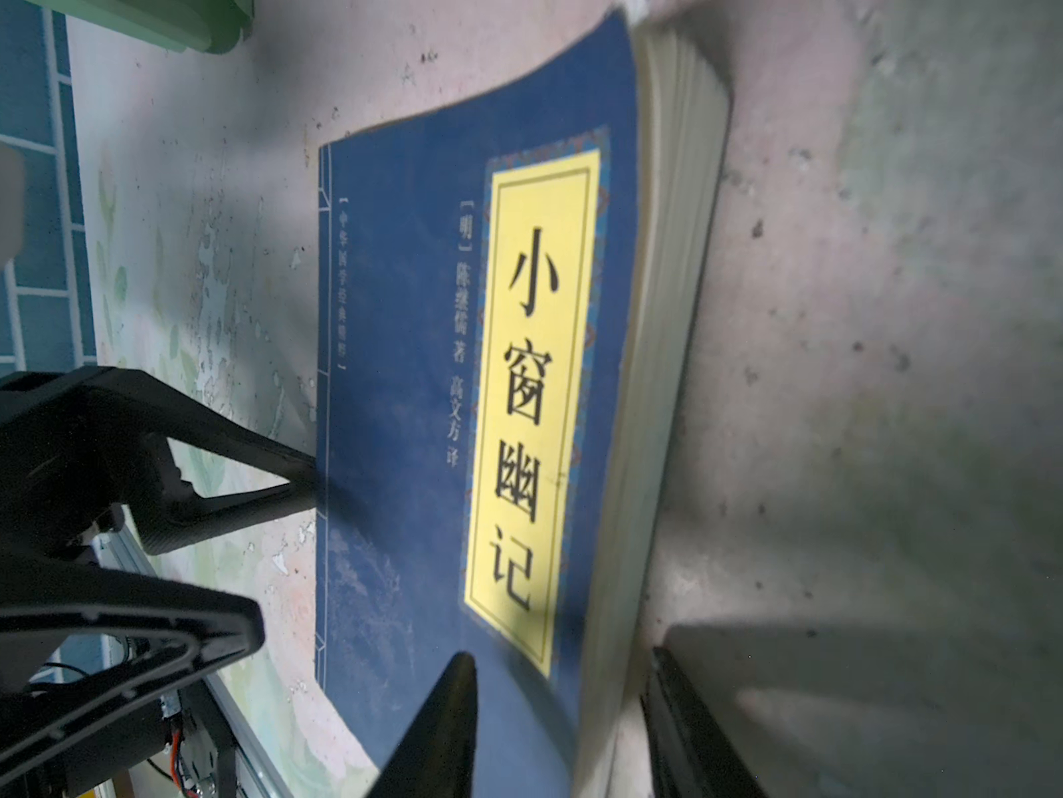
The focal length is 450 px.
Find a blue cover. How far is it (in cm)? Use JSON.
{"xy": [404, 178], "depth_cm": 12.0}
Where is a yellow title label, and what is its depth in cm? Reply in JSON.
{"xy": [541, 195], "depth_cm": 8.8}
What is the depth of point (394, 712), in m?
0.141
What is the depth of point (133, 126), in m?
0.290
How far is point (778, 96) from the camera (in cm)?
7.3
